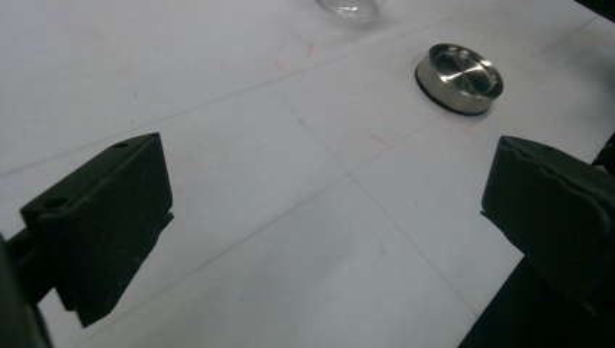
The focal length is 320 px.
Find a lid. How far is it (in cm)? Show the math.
Location: (459, 80)
Edges: (425, 56), (494, 102)
Apparent span = √((494 − 425)² + (102 − 56)²) = 83 px
Physical span ≈ 6.8 cm
Depth = focal length × physical span ÷ apparent span = 320 × 6.8 ÷ 83 = 26.2 cm
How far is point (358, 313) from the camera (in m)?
0.155
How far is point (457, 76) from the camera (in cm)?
26.4
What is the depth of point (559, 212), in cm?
6.5
